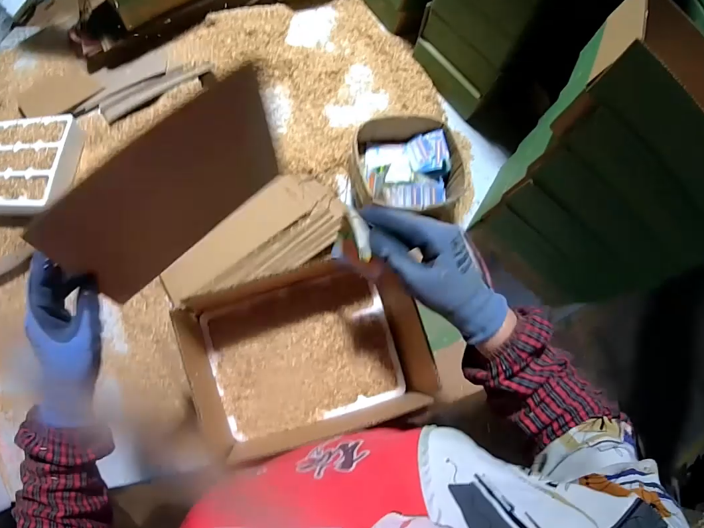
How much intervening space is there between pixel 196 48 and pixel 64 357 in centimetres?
70.4

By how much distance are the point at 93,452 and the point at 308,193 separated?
51.1cm

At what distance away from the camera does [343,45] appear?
0.84 m

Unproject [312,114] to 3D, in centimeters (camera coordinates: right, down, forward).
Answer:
(-7.3, -30.4, 78.4)

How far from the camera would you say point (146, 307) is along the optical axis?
0.65m

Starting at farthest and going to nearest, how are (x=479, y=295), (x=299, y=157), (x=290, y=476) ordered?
1. (x=299, y=157)
2. (x=479, y=295)
3. (x=290, y=476)

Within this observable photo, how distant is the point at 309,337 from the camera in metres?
0.52

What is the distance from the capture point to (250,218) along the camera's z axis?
62.2 cm

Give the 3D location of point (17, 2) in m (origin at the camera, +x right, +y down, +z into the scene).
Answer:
(-1.705, -1.441, 1.263)

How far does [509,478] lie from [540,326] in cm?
16.3

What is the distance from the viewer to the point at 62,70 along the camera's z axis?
723mm

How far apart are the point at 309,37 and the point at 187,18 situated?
0.28 meters

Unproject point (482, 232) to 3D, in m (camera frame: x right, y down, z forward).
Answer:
(0.230, -0.055, 0.690)

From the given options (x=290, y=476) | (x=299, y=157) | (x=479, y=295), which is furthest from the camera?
(x=299, y=157)

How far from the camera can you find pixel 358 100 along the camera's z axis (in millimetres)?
811

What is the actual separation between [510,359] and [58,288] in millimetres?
430

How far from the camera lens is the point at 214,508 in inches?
10.33

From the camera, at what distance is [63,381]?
281 millimetres

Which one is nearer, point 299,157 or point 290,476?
point 290,476

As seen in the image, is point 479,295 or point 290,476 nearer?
point 290,476

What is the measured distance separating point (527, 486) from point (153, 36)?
0.96m

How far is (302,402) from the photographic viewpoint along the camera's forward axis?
1.661 ft
